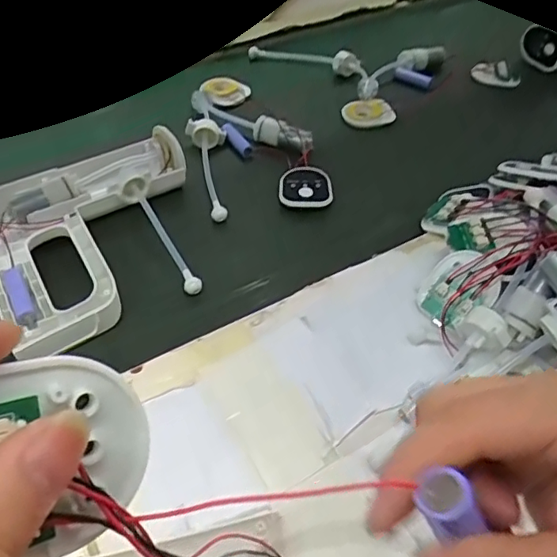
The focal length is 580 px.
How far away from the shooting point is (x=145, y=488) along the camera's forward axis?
345 millimetres

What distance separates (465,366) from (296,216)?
0.215 m

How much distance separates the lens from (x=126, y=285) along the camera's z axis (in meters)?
0.473

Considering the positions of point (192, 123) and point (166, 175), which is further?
point (192, 123)

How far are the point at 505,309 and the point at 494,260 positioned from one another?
0.038 meters

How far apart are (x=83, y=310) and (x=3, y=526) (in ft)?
1.099

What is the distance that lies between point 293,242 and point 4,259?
0.244 meters

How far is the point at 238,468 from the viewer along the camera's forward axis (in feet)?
1.173

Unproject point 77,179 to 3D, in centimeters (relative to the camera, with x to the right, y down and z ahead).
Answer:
(-18.0, -8.9, 52.2)

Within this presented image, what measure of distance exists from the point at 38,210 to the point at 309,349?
267 millimetres

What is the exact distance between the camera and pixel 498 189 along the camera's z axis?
0.511m

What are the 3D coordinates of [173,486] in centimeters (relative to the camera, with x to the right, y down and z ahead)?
(-6.3, 12.4, 34.8)

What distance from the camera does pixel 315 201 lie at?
0.541 meters

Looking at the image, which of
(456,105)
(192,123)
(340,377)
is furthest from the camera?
(456,105)

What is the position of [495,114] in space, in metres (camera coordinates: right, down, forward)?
(0.265, -0.200, 0.710)

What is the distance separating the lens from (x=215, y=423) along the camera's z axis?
0.375 m

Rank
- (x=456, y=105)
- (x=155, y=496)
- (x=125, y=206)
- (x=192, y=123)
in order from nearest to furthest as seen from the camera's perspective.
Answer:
(x=155, y=496) → (x=125, y=206) → (x=192, y=123) → (x=456, y=105)

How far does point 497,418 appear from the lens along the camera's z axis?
0.158 m

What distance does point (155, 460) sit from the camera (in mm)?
356

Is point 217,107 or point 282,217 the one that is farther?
point 217,107

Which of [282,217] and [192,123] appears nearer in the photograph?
[282,217]

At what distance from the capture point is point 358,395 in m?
0.390

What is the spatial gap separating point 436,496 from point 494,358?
0.901ft
